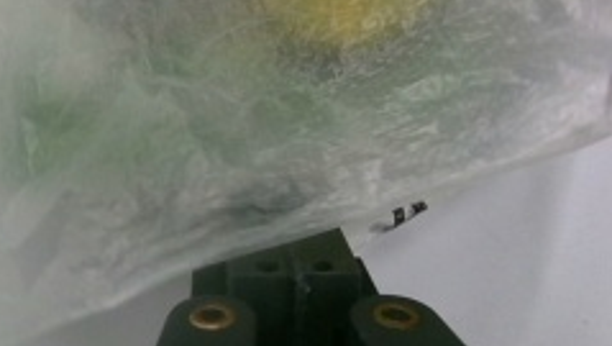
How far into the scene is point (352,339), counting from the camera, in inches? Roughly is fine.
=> 3
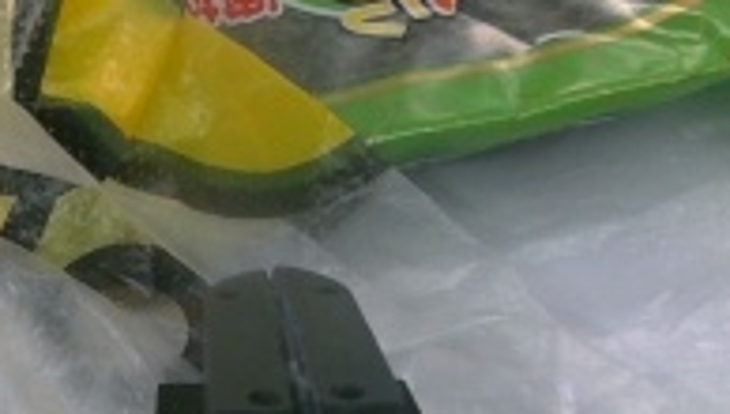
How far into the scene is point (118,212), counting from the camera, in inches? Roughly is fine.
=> 4
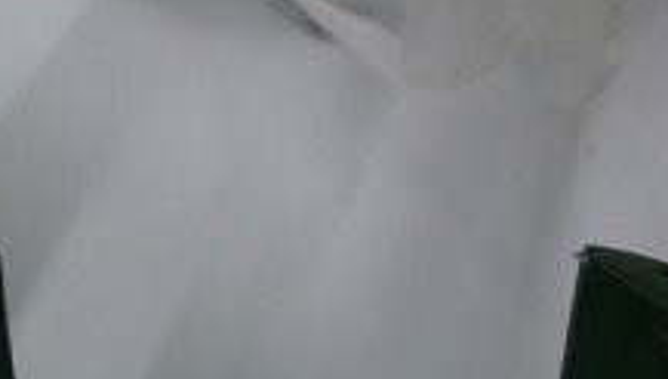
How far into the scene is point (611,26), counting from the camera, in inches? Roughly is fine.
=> 9
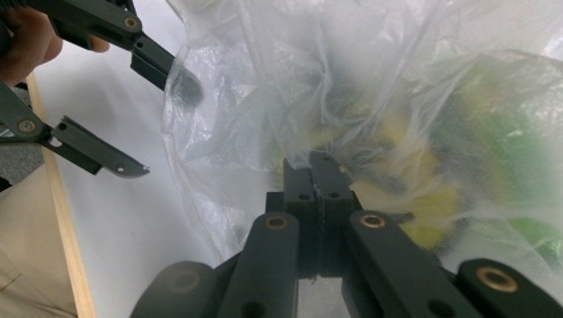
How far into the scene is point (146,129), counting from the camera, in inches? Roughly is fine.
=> 8
